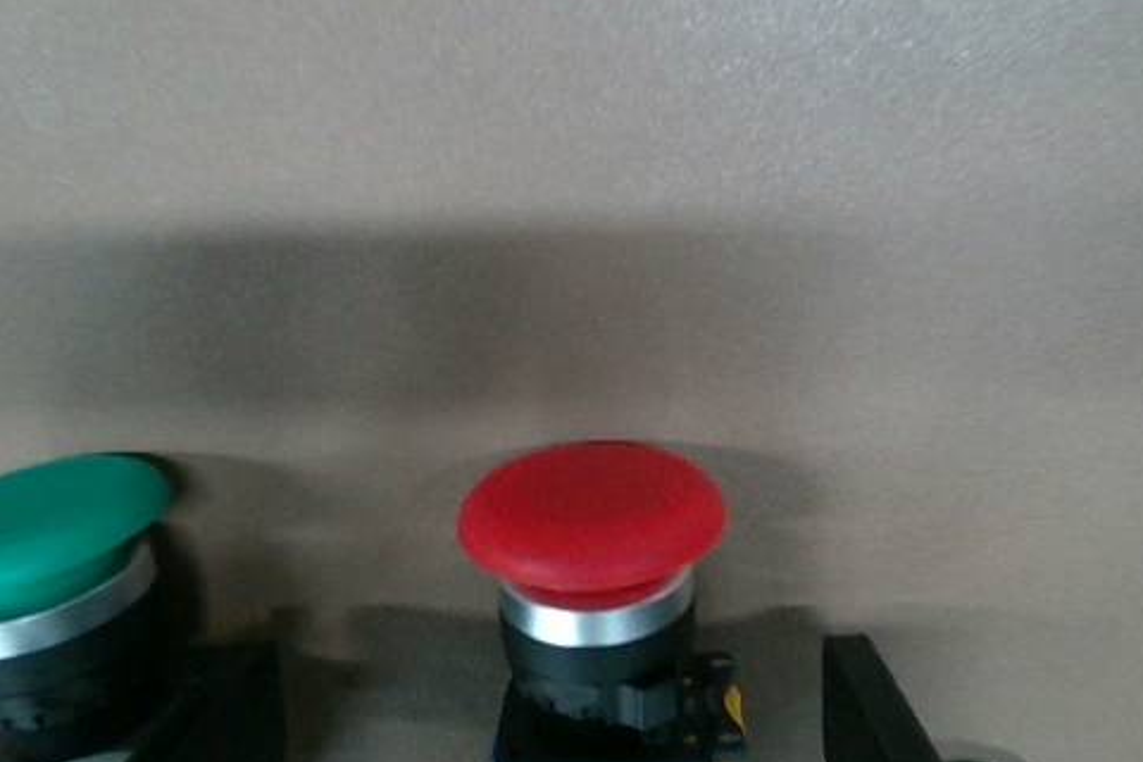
- Does the red button near (589, 525) measure less than 1.8 cm from side to side? True or false?
- false
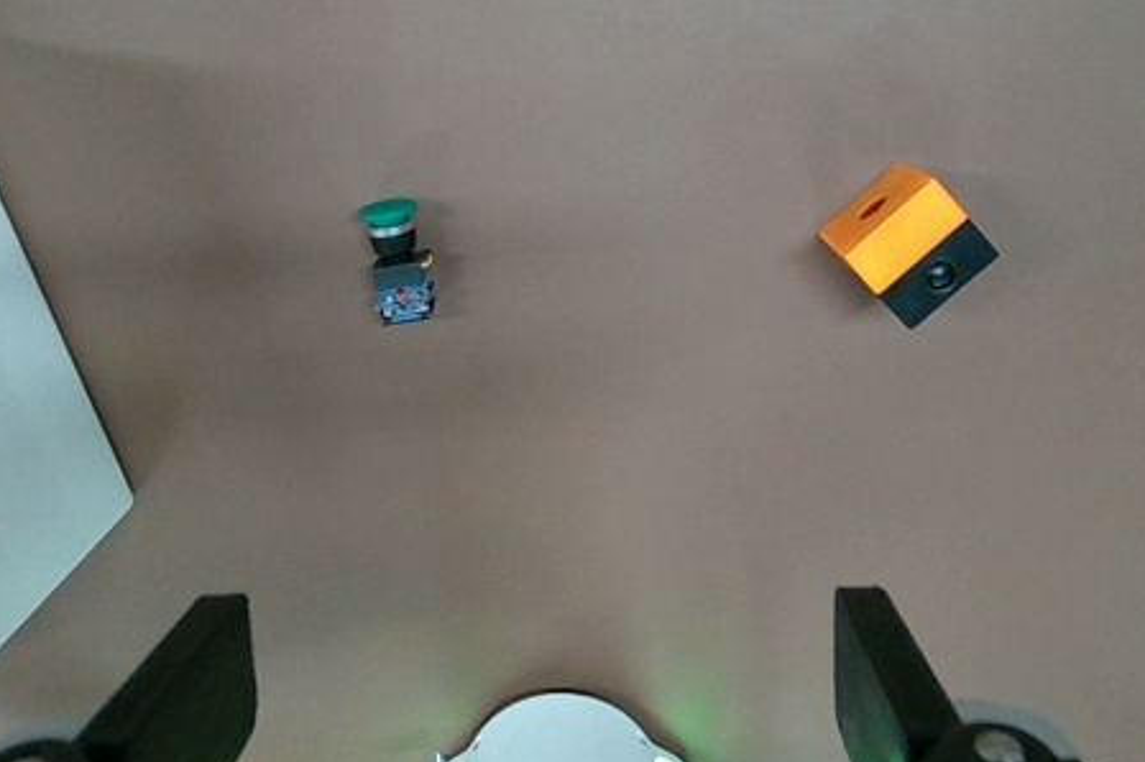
- Does the orange square block near (900, 216) measure less than 4 cm from side to side? True or false?
- false
